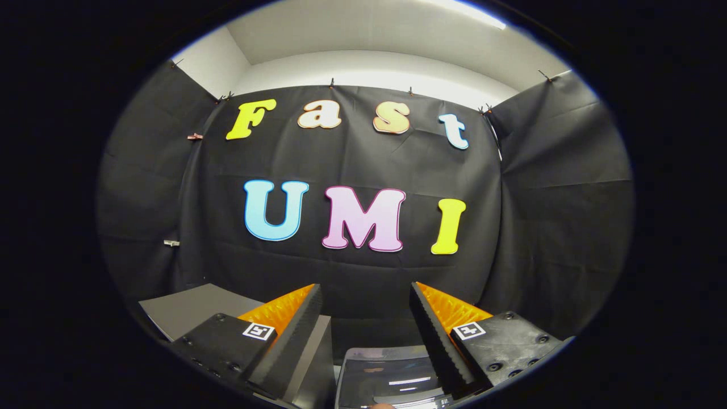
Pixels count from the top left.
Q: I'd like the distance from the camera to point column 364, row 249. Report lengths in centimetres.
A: I'd estimate 79.7 centimetres.
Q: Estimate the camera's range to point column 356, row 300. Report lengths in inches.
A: Around 30.5 inches.
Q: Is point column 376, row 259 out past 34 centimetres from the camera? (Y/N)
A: Y
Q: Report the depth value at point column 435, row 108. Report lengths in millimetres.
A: Point column 435, row 108 sits about 888 millimetres away.
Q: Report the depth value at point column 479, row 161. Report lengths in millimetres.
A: Depth: 882 millimetres.
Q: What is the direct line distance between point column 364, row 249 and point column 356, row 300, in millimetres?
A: 288 millimetres or so.
